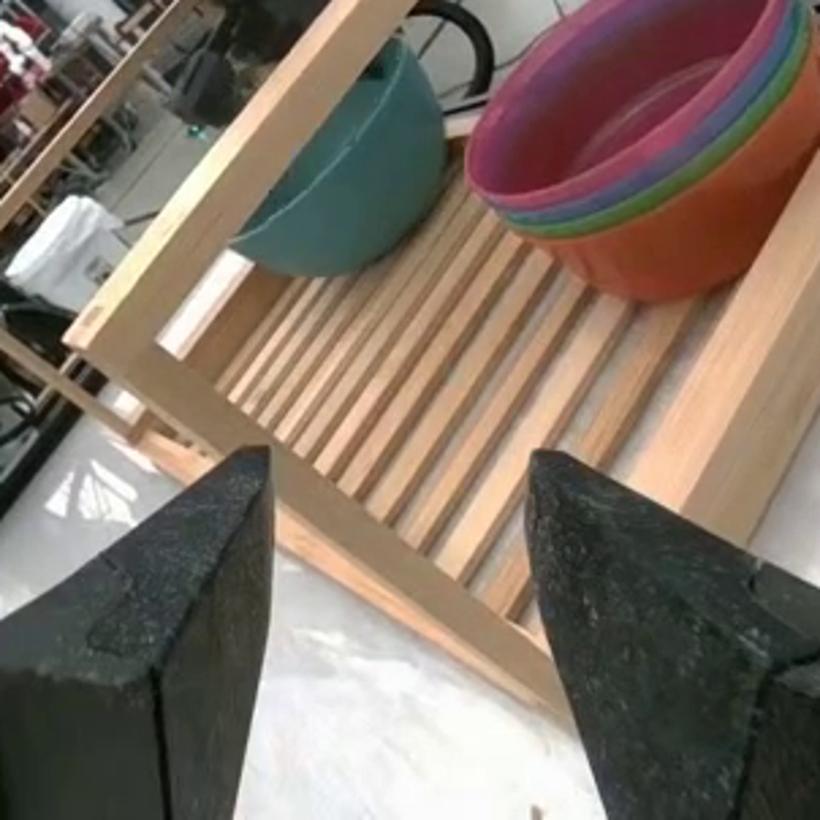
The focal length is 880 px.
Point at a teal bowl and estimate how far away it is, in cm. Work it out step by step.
Pixel: (354, 169)
Endpoints: (290, 276), (432, 95)
Apparent size = √((432 − 290)² + (276 − 95)²) = 230 px
Actual size ≈ 12.4 cm
Distance from the camera = focal length × actual size ÷ apparent size = 880 × 12.4 ÷ 230 = 47.4 cm
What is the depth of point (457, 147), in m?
0.511
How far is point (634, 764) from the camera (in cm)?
7.7
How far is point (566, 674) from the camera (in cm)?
9.1
